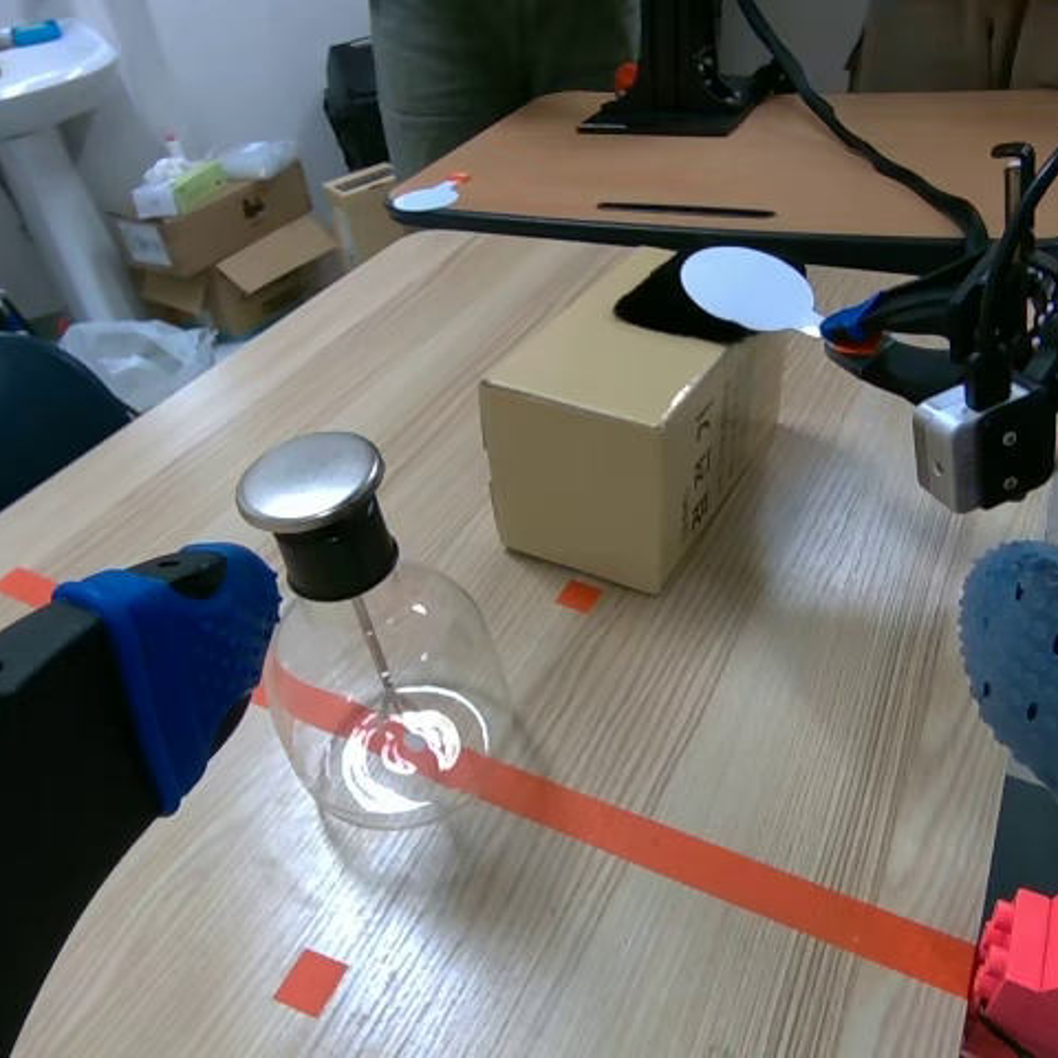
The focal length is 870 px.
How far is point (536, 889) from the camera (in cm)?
33.1
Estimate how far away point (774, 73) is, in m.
1.10
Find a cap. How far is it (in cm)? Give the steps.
Location: (311, 490)
Edge pixels: (289, 441), (365, 592)
Apparent size = sqrt((365 - 289)^2 + (592 - 441)^2) = 169 px
True size: about 5.9 cm
Depth = focal length * true size / apparent size = 870 * 5.9 / 169 = 30.4 cm
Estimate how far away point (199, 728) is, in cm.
9.9
